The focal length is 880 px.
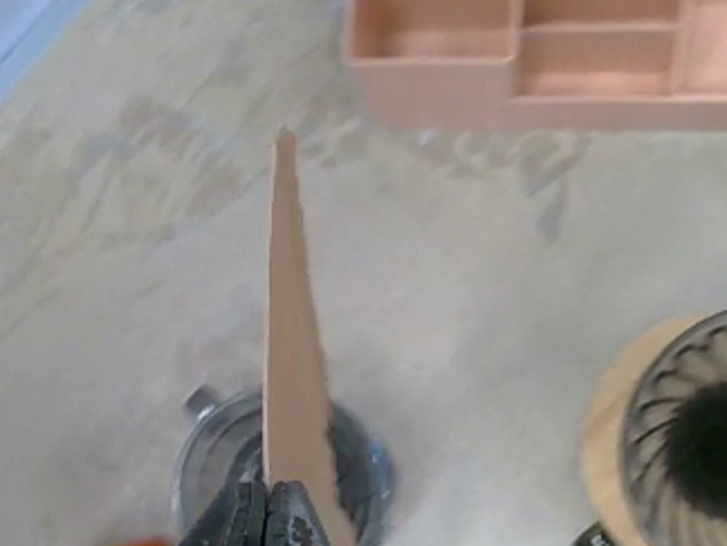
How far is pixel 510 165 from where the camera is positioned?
1.690ft

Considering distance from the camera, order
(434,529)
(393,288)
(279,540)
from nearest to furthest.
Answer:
(279,540) → (434,529) → (393,288)

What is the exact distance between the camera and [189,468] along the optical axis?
0.427 m

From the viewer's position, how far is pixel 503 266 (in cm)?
50.3

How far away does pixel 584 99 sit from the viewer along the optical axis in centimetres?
47.5

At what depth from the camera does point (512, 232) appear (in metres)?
0.506

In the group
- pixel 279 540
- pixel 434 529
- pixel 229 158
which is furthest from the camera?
pixel 229 158

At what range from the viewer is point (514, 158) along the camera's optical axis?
0.516 m

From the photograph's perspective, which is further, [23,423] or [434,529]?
[23,423]

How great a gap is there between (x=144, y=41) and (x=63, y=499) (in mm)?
298

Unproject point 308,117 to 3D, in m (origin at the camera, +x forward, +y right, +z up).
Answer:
(0.544, -0.034, 0.094)

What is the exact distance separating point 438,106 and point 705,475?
240 millimetres

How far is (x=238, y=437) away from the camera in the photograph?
1.454 ft

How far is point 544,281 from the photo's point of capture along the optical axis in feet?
1.630

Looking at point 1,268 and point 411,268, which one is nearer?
point 411,268

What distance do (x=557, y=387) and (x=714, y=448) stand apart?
11.7cm

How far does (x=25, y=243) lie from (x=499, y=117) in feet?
1.008

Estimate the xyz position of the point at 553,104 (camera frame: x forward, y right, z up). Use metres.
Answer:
(0.483, 0.101, 0.089)

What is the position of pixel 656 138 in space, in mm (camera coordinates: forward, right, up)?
(504, 163, 74)

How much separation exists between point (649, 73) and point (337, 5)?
0.626 feet

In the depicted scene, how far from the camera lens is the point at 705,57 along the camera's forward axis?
0.482 m

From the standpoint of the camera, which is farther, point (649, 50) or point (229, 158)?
point (229, 158)

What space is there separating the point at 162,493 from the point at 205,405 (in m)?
0.091
